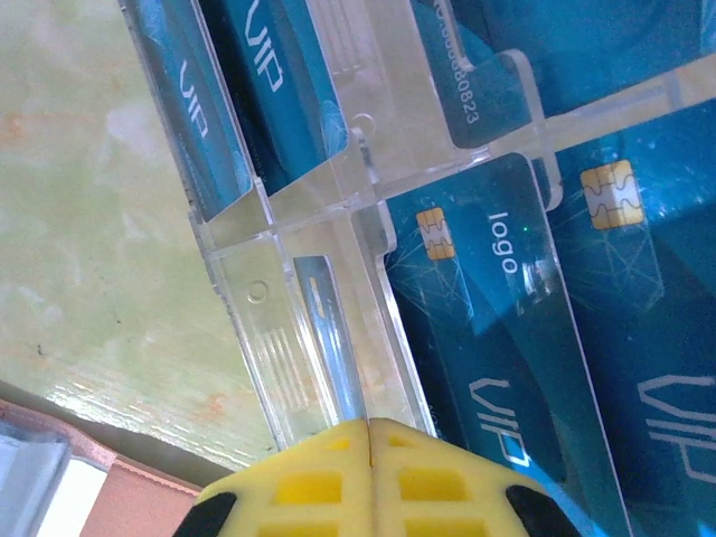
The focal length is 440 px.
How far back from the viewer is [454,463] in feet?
0.232

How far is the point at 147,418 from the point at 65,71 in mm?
129

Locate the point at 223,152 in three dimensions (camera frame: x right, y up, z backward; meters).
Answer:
(-0.039, 0.033, -0.121)

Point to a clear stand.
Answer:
[302, 336]

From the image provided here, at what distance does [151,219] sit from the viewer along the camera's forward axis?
0.158 m

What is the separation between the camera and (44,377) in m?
0.160

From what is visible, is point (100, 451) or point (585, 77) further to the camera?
point (100, 451)

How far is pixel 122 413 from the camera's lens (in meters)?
0.163

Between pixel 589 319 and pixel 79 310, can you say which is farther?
pixel 79 310

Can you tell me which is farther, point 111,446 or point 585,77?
point 111,446

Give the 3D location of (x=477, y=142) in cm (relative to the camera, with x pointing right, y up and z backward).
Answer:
(2.3, 2.6, -8.8)

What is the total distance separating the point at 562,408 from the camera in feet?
0.283

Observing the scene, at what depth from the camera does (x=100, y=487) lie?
159 mm

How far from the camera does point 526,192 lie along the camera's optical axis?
0.259 feet

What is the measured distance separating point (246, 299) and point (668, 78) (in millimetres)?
138

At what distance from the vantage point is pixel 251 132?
12.0cm

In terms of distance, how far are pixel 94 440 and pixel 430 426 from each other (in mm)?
130
